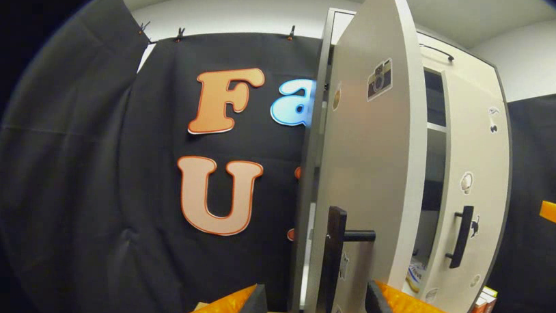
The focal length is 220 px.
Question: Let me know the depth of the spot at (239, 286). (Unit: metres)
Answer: The depth is 0.741 metres.

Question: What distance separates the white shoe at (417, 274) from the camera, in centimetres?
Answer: 37.7 centimetres, roughly.

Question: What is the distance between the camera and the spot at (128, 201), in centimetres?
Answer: About 67.1 centimetres.

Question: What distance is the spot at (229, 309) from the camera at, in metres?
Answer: 0.095 metres.

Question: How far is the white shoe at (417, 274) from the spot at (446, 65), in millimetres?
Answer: They're about 625 millimetres apart.

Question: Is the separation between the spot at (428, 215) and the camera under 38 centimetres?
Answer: no

